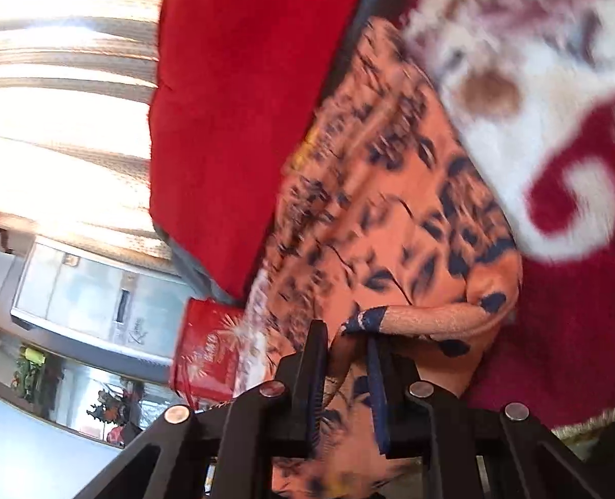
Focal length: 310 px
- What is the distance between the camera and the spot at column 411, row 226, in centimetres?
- About 18.7 cm from the camera.
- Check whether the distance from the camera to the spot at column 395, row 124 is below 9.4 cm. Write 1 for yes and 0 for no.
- 0
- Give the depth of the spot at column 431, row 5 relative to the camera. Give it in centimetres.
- The spot at column 431, row 5 sits about 23.3 cm away.
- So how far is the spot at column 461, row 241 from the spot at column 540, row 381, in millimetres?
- Roughly 79 mm in a straight line.
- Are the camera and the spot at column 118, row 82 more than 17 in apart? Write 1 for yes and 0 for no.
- 1
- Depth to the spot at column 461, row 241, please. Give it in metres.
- The depth is 0.144 m.
